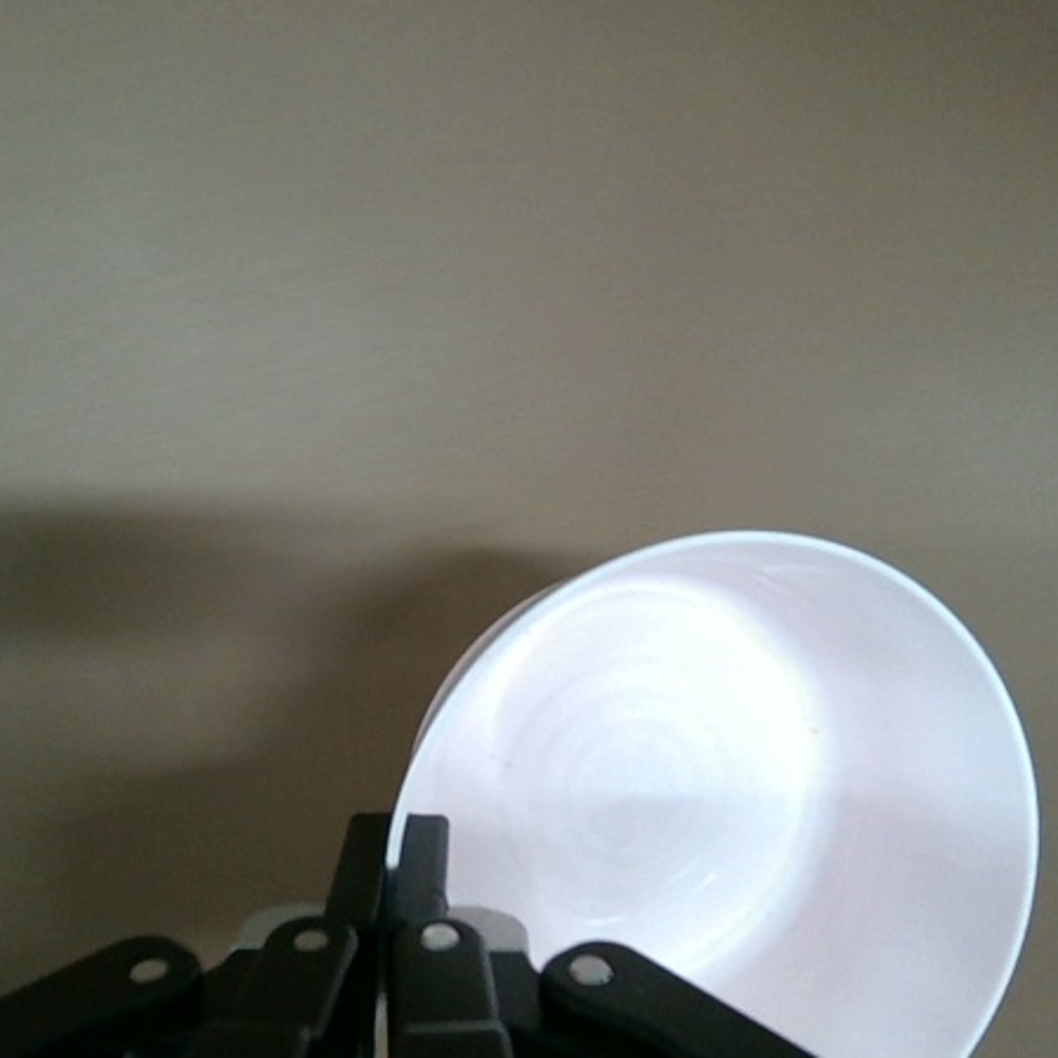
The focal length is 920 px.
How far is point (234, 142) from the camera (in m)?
0.205
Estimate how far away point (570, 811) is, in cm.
19.5
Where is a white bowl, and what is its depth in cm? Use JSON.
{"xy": [733, 759], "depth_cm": 19.8}
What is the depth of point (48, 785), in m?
0.204
